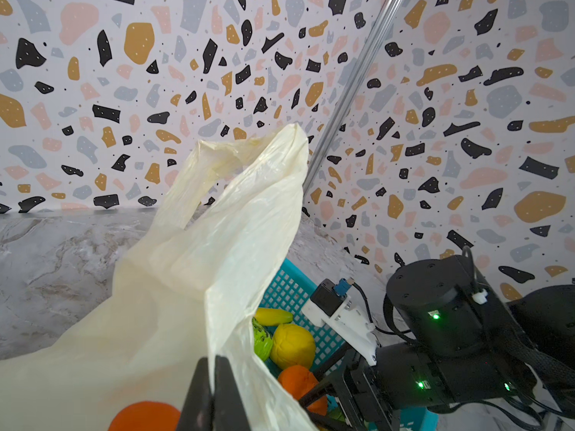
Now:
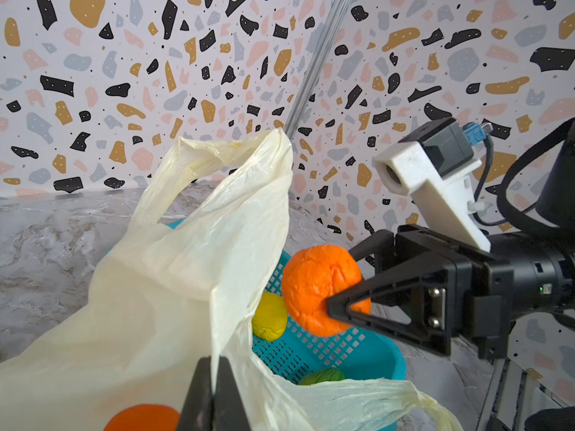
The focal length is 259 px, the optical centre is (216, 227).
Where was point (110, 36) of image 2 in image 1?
[156, 71]
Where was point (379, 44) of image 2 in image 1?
[414, 79]
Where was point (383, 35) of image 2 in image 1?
[418, 71]
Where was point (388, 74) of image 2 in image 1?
[422, 108]
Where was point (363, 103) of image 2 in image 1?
[396, 135]
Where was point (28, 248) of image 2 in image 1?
[68, 259]
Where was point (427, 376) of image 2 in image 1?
[460, 429]
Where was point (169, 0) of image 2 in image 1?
[210, 40]
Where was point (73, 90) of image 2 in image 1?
[119, 117]
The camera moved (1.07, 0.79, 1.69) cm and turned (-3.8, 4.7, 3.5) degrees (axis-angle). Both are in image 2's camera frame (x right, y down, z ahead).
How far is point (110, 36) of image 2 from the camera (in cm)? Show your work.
Same point in image 1: (156, 71)
Lens distortion: small, but non-square pixels can throw off triangulation
Estimated depth ≈ 47.0 cm
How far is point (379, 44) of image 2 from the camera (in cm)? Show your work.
Same point in image 1: (414, 79)
Lens distortion: small, but non-square pixels can throw off triangulation
Estimated depth ≈ 66.9 cm
